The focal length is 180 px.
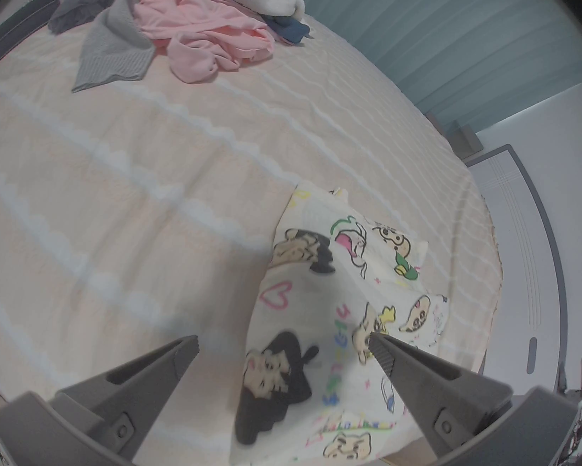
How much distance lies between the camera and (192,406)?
8.2 cm

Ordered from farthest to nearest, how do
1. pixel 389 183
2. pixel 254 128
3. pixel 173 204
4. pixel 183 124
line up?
pixel 389 183 > pixel 254 128 > pixel 183 124 > pixel 173 204

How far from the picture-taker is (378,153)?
30.4cm

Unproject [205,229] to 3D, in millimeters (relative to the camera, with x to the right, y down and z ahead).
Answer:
(-64, -3, 128)

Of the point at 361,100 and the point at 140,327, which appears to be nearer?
the point at 140,327

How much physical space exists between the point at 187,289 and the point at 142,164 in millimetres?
105

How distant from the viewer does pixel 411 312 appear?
16.3cm

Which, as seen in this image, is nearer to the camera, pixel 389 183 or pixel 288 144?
pixel 288 144

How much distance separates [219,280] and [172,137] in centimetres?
13.1

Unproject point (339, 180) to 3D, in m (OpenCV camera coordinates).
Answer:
(0.059, -0.065, 0.219)

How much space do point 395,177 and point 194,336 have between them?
1.231ft

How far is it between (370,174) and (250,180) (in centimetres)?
19.5

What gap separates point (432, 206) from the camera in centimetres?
39.3

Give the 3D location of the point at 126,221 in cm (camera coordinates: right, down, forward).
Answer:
(-11.4, -1.0, 10.0)

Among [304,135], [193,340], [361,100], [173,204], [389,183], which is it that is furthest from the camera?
[361,100]

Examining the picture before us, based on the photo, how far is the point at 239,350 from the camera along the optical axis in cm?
11.2

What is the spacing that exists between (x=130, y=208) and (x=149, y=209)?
0.048 ft

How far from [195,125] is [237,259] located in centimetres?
13.2

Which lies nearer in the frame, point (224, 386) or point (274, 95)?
point (224, 386)

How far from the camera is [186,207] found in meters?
0.125

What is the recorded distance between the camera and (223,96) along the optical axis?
0.572ft

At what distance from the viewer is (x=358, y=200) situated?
8.96 inches

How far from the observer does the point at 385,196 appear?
0.269m
